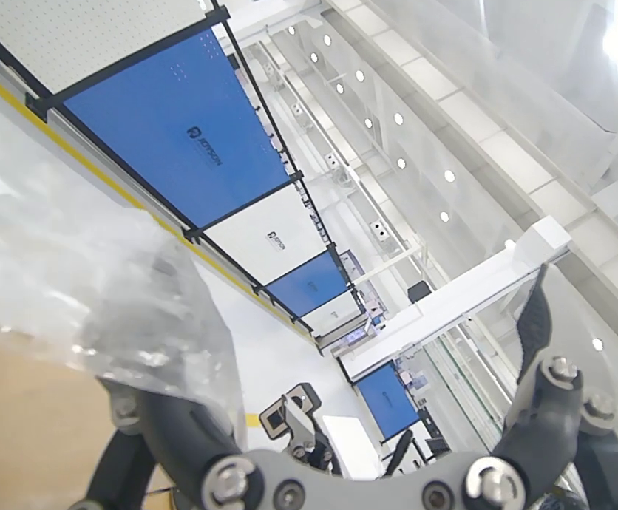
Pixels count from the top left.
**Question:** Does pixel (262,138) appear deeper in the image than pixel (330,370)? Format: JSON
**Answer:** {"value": false}

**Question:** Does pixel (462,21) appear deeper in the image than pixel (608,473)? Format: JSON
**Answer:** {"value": true}

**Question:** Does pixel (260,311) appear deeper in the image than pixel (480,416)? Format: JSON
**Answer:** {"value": false}

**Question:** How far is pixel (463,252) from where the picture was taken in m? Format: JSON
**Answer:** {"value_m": 7.04}

